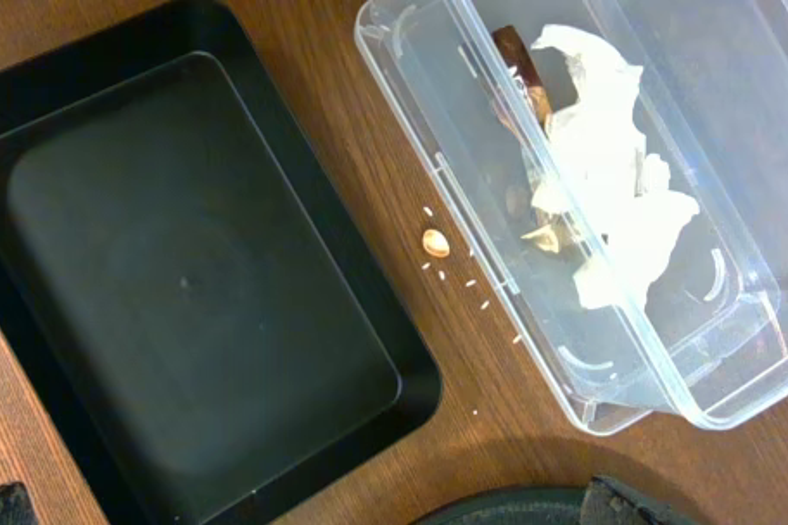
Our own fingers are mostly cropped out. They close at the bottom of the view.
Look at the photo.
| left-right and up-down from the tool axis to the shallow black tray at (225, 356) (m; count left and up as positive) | [+0.051, -0.097] |
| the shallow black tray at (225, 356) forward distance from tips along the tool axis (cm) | 21.4 |
